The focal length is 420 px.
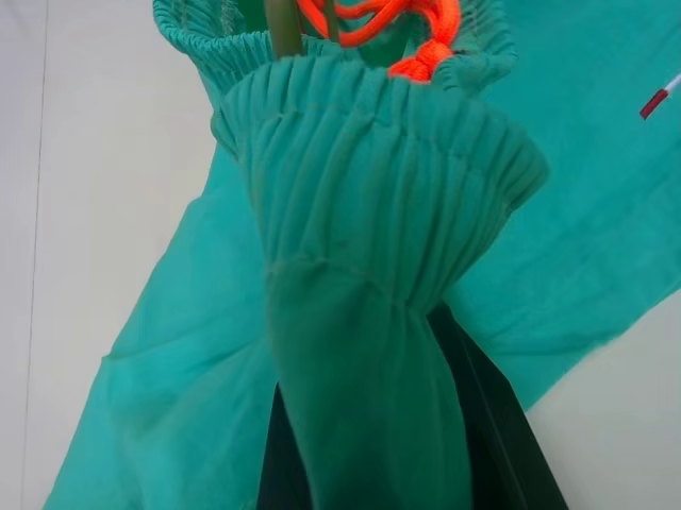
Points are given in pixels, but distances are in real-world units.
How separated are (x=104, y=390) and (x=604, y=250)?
0.209 metres

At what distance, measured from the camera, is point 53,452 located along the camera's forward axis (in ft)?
0.659

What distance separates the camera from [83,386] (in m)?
0.206

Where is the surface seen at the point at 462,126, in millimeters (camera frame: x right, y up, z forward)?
(18, 19, 61)

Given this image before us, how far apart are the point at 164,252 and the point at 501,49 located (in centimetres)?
17.4

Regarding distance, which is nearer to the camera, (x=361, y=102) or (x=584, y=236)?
(x=361, y=102)

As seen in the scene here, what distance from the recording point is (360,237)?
0.060m

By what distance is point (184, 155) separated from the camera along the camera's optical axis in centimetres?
23.1

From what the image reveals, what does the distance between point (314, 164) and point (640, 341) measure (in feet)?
0.428

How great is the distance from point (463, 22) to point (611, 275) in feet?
0.317

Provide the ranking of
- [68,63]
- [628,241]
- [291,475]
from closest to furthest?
[291,475] → [628,241] → [68,63]

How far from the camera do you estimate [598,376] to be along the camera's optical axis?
0.135 meters

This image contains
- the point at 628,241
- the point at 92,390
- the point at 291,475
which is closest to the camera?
the point at 291,475

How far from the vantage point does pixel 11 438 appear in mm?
216

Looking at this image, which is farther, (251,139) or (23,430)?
(23,430)

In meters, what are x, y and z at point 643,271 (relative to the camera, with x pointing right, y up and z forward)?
(0.101, -0.005, 0.140)

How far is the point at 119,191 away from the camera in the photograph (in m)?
0.246

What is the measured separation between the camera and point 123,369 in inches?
7.24

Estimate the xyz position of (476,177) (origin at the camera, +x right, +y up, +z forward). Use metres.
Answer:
(0.020, 0.012, 0.064)

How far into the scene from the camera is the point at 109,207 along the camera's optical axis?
0.245 m

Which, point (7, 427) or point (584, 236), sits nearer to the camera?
point (584, 236)

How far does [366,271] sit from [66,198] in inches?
10.89

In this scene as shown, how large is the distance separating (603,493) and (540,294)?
6.3 centimetres
